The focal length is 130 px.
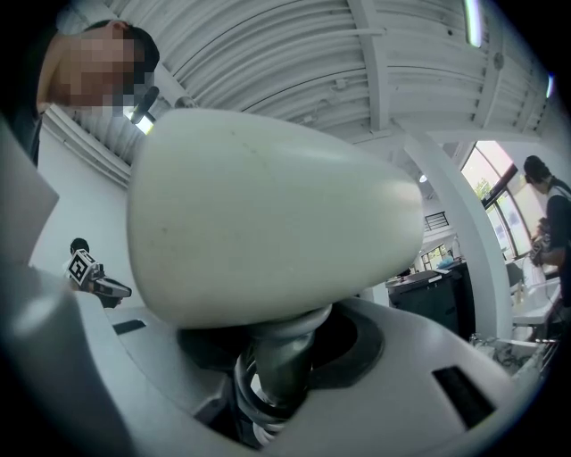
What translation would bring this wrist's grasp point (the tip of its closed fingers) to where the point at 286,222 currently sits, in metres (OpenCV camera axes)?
(0.008, -0.054, -0.063)

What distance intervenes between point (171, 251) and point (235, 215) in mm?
26

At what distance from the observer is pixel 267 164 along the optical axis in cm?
4.2

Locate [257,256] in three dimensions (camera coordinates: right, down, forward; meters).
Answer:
(-0.009, 0.010, 0.043)

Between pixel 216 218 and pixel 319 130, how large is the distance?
171.6 centimetres

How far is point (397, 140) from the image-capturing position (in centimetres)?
104.8

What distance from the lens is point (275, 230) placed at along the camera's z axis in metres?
0.043

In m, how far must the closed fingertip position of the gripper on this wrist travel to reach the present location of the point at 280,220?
0.084

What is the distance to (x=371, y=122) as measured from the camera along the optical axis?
112.1 cm

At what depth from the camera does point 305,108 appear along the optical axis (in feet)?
3.596

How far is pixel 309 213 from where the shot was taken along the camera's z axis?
0.046 meters

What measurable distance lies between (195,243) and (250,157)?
3.3cm

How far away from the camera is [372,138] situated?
1.101 m

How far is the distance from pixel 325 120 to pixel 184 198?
5.540 ft

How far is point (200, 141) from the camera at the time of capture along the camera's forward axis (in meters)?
0.039

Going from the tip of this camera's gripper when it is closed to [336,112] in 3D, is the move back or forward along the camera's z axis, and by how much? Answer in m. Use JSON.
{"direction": "forward", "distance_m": 1.016}

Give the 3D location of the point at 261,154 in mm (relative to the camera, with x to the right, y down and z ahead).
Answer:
(-8, -24, 42)

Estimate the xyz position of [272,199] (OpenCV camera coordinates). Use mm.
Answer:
(-4, -9, 43)

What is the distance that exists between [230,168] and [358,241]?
5.6 cm

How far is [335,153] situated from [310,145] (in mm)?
12

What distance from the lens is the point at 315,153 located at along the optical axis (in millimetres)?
47

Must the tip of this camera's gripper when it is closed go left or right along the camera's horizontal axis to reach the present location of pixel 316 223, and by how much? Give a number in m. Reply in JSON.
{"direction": "right", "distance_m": 0.018}
